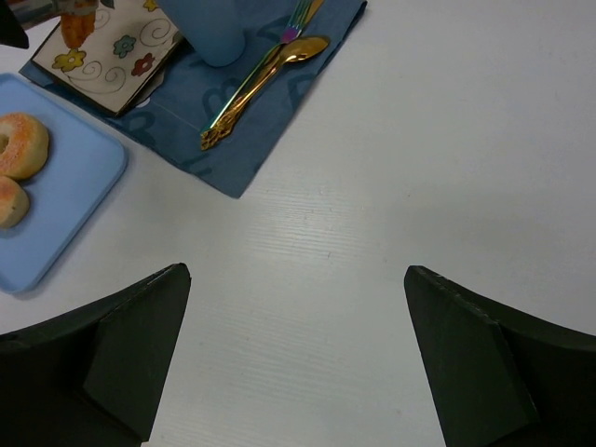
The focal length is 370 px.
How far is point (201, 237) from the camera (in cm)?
39.8
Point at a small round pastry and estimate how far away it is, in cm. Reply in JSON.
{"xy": [23, 135], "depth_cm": 45.7}
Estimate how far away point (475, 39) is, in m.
0.397
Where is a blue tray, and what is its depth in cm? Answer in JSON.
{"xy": [88, 158], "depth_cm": 46.4}
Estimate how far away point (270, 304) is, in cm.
35.8
